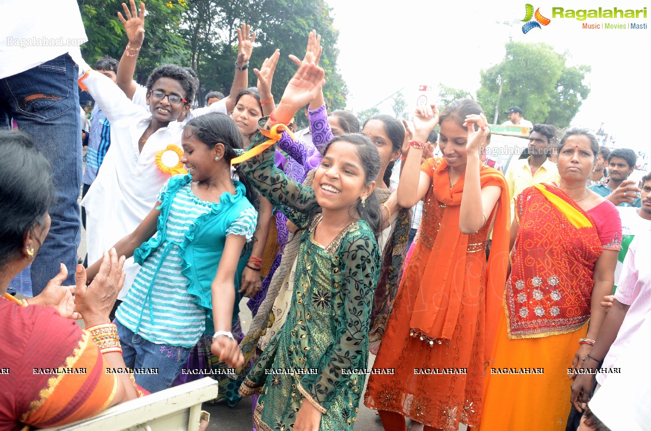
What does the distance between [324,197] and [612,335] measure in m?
1.52

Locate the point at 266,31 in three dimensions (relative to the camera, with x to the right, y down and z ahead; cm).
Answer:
(-230, -721, 1934)

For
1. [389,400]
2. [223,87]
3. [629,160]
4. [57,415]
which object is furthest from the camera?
[223,87]

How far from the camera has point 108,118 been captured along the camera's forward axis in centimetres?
307

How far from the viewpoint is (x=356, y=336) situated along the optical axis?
197 cm

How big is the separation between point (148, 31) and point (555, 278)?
1158 cm

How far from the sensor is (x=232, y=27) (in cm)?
1888

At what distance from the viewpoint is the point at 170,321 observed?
90.4 inches

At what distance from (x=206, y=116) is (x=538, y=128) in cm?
422

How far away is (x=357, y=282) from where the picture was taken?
6.56 ft

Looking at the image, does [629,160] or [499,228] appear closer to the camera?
[499,228]

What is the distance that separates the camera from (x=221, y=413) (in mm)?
3117

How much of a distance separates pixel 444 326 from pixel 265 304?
970 millimetres

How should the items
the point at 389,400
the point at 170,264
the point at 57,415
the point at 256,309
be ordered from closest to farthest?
the point at 57,415
the point at 170,264
the point at 389,400
the point at 256,309

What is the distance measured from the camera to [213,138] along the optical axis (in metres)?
2.47

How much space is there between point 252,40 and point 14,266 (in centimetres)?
297

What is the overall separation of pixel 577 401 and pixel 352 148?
6.00 feet

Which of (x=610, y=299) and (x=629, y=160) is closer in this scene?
(x=610, y=299)

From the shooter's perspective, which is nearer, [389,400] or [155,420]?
[155,420]

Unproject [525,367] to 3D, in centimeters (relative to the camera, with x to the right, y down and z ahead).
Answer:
(114, 87, 283)

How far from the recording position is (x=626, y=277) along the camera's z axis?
2199 millimetres

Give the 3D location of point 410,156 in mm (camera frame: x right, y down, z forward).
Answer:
(452, -314, 2633)

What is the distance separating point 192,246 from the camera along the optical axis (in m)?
2.35
